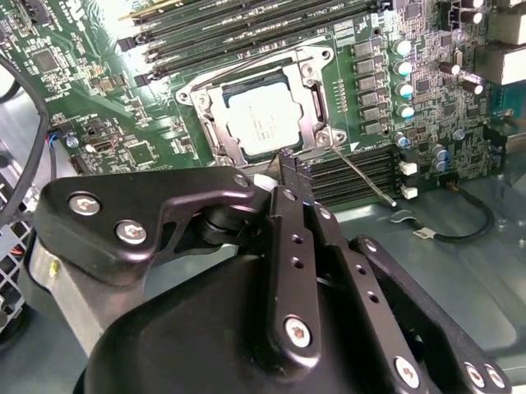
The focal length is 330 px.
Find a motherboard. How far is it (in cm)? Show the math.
Pixel: (150, 85)
Endpoints: (47, 103), (505, 103)
Span in pixels = 505 - 47 = 458 px
Actual span ~ 30.1 cm
Distance from the camera = focal length * actual span / span in pixels = 330 * 30.1 / 458 = 21.7 cm
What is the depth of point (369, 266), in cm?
9.8
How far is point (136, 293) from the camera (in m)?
0.071
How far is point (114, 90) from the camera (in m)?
0.210
